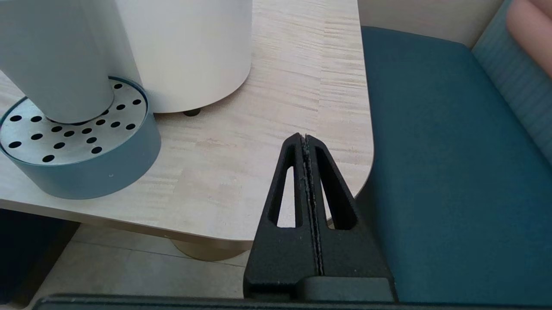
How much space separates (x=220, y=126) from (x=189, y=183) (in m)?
0.079

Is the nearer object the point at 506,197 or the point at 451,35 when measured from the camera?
the point at 506,197

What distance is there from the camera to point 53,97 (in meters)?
0.214

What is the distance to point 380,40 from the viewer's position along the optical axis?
0.957 metres

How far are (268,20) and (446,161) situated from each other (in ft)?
1.587

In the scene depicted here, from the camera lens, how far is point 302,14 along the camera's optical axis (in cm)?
51.2

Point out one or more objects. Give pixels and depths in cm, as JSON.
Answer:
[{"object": "drip tray", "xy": [86, 168], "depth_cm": 21.1}, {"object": "cup", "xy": [52, 60], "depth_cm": 19.7}]

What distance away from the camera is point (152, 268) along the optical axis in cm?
94.4

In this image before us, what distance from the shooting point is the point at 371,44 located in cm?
94.0

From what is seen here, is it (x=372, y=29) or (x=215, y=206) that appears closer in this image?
(x=215, y=206)

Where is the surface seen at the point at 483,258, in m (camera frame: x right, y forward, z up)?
(0.360, 0.480, -0.178)

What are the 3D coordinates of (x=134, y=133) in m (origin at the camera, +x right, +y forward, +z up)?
(-0.120, 0.232, 0.019)

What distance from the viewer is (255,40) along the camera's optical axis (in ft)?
1.451

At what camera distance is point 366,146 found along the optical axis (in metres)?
0.304

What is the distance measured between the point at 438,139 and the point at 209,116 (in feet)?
1.896

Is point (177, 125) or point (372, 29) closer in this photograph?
point (177, 125)

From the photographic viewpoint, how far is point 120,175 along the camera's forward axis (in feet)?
0.779

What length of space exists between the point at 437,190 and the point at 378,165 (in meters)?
0.127
